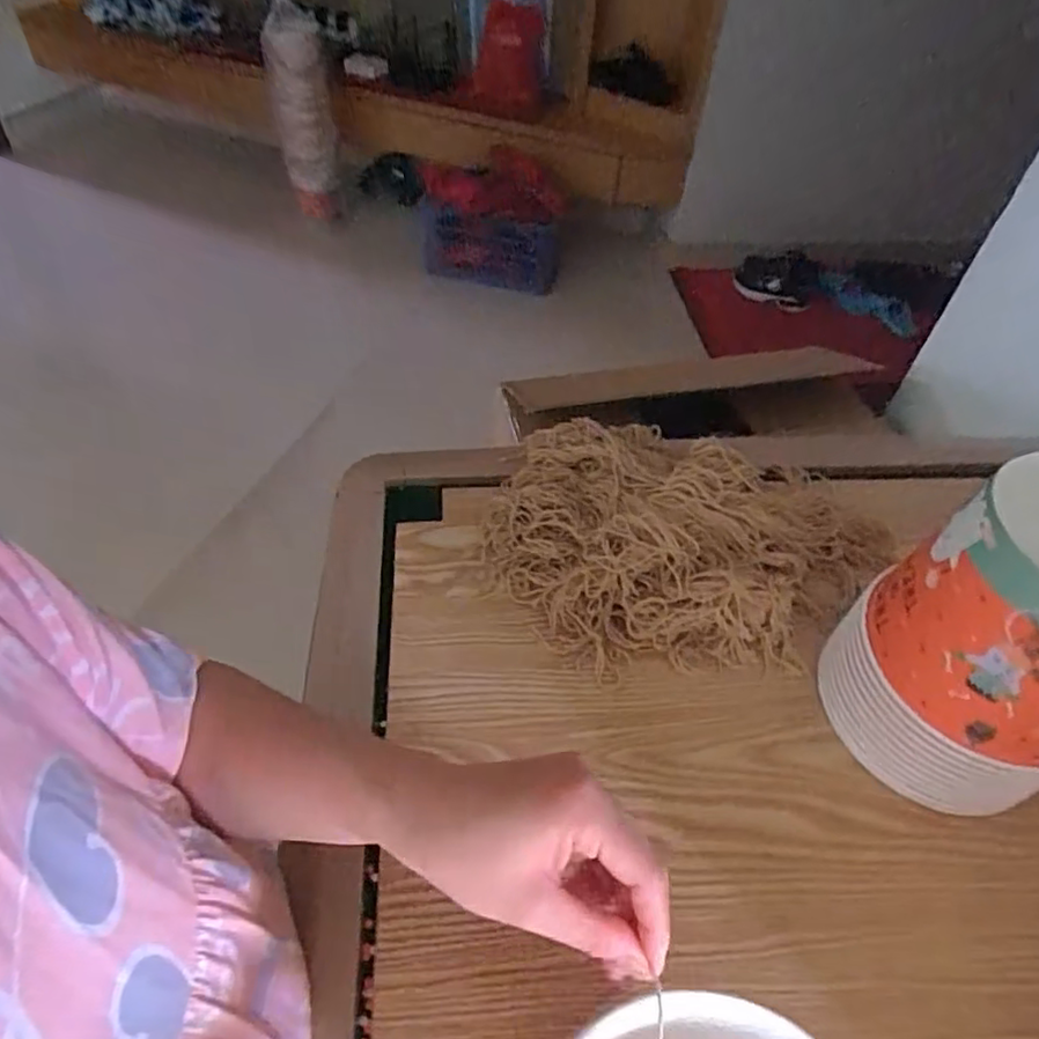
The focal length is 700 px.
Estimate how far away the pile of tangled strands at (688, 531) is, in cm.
60.8
